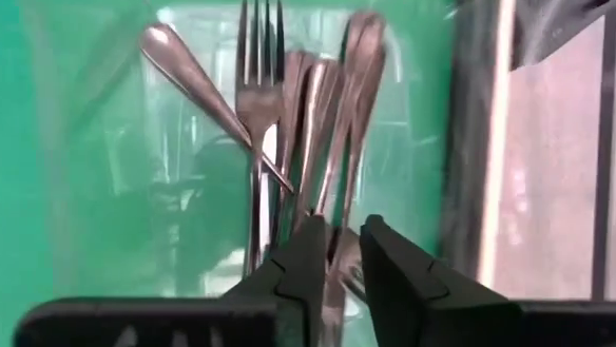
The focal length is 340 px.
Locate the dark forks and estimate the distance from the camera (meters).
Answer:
[311,116], 0.184 meters

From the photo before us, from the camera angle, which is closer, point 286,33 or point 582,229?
point 286,33

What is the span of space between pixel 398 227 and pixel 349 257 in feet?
0.131

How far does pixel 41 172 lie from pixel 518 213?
277 millimetres

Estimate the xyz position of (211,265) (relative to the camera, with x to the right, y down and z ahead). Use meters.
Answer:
(-0.053, 0.050, 0.186)

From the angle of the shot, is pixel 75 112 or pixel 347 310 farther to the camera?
pixel 347 310

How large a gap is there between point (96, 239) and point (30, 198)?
0.036 m

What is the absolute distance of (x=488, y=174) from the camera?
0.666 ft

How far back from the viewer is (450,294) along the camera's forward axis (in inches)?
2.35

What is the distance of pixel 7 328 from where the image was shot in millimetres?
165

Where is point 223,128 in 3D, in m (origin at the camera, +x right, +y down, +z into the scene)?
(-0.046, -0.024, 0.184)

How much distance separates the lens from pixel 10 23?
0.529 feet

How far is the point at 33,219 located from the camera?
0.544 ft

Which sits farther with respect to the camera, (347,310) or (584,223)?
(584,223)

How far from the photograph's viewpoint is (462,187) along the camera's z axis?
21.3cm

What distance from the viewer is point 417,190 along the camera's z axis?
0.213 metres

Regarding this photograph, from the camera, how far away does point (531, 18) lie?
0.216m

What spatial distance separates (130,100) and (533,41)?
24.7 cm
